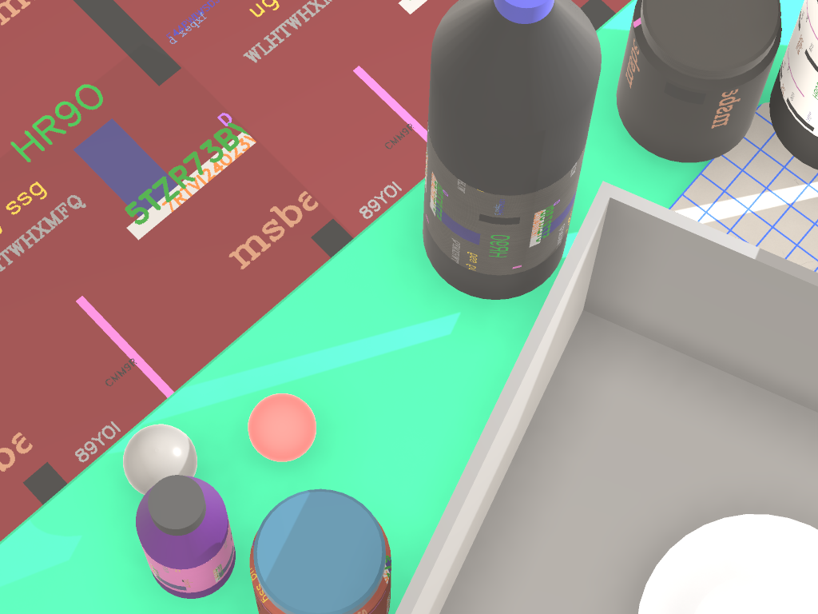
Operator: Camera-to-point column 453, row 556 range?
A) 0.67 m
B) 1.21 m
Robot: B) 1.21 m
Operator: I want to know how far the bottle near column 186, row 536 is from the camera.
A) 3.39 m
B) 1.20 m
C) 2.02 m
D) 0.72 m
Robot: B) 1.20 m
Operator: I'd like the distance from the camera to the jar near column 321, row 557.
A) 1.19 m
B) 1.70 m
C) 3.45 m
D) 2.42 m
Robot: A) 1.19 m
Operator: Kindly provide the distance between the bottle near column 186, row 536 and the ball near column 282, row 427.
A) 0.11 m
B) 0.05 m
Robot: A) 0.11 m
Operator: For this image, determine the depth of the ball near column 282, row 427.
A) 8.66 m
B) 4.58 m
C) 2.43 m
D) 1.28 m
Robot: D) 1.28 m
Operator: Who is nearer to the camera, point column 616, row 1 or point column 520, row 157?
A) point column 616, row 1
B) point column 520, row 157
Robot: B) point column 520, row 157
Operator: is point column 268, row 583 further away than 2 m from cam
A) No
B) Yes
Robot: A) No
